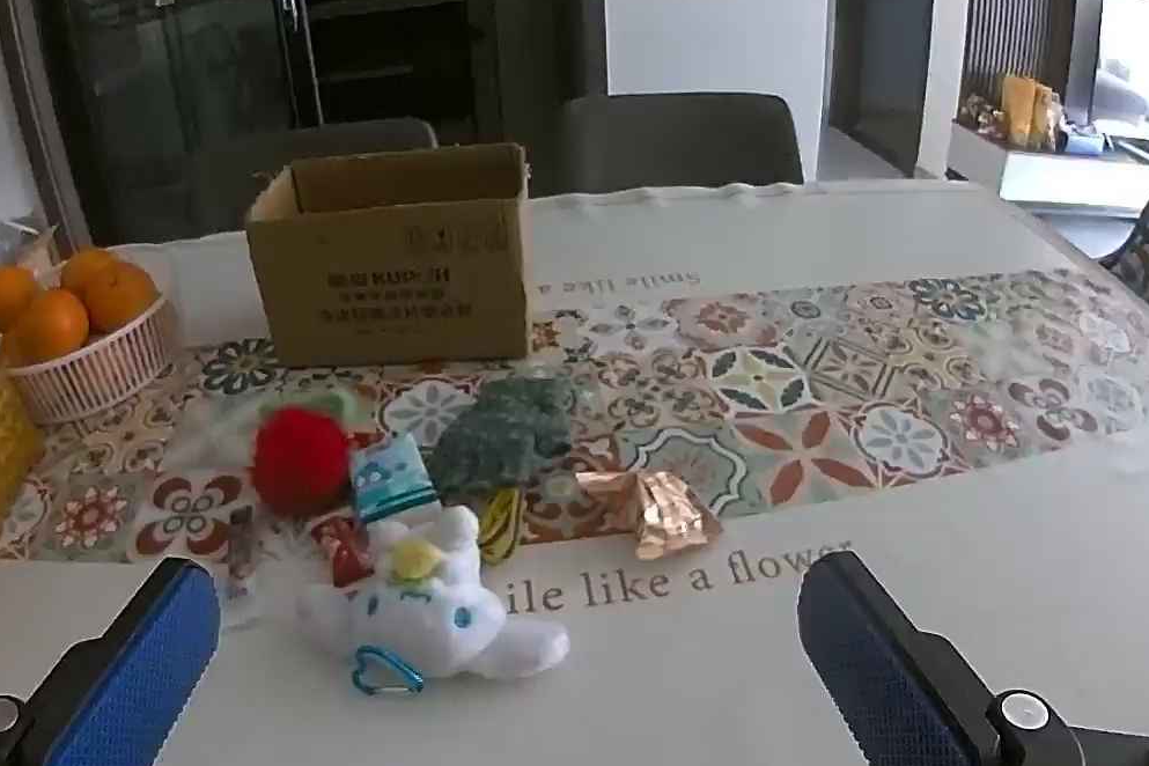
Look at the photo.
[request] Which side of the image would the gold wrapper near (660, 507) move toward on its way to the brown cardboard box near (377, 256), the left or the right?
[reply] Left
[request] Horizontally in the image, is the brown cardboard box near (377, 256) on the left or the right of the floral cover near (815, 391)?
[reply] Left
[request] Which way, up or down in the image, would the gold wrapper have to slide to end up at the floral cover near (815, 391)?
[reply] Up
[request] In the image, is the brown cardboard box near (377, 256) down or up with respect to the floral cover near (815, 391)?
[reply] Up
